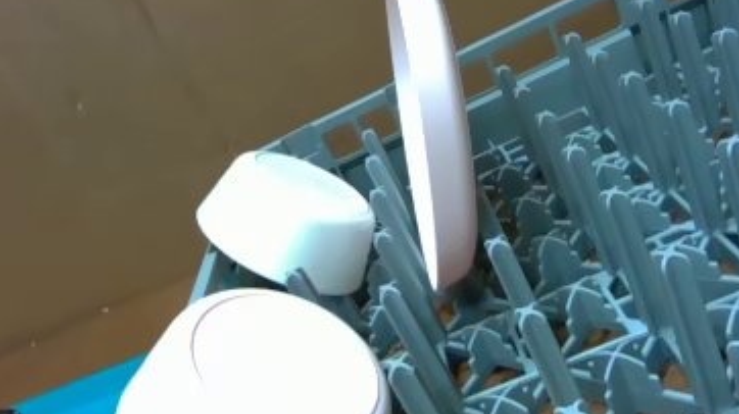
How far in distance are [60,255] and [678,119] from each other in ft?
1.911

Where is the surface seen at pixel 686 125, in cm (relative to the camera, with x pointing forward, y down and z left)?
(32.7, -4.0, -15.5)

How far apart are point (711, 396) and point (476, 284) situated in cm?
14.9

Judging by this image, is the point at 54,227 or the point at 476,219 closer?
the point at 476,219

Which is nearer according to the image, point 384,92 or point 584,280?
point 584,280

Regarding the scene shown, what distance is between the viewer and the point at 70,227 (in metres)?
0.649

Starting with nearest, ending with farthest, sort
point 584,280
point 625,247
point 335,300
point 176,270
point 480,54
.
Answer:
point 625,247 → point 584,280 → point 335,300 → point 480,54 → point 176,270

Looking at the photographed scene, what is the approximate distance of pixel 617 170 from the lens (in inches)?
17.13

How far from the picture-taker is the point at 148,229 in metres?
0.653

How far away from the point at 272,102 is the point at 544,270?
0.315 meters

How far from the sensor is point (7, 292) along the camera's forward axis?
2.237 feet

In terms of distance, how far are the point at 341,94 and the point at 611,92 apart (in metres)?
0.231

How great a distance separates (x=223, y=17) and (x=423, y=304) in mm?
333

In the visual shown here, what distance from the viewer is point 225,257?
41.0cm

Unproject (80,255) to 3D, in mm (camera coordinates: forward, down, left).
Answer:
(664, 50, 294)

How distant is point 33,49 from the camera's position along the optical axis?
0.569 m

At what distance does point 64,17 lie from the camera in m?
0.558

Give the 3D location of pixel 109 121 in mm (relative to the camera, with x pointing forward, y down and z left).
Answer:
(601, -79, 240)

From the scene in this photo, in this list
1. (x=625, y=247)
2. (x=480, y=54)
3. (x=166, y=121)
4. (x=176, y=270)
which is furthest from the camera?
(x=176, y=270)

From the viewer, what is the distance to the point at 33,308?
0.691 metres

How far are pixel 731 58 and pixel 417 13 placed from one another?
18.4 centimetres

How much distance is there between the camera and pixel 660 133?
1.269 feet

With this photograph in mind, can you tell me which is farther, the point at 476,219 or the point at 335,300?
the point at 335,300
